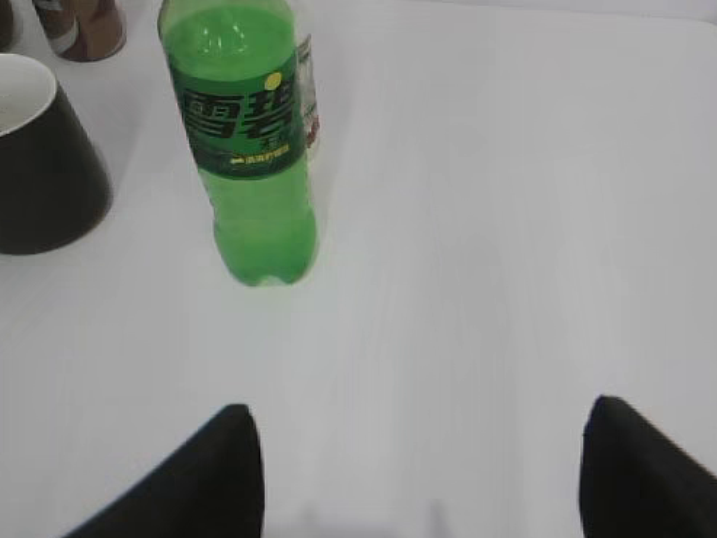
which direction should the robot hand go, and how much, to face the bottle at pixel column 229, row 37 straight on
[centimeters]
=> 7.1 centimeters to the left / 5.5 centimeters up
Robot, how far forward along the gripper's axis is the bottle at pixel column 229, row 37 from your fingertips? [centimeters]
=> ~19.3 centimeters
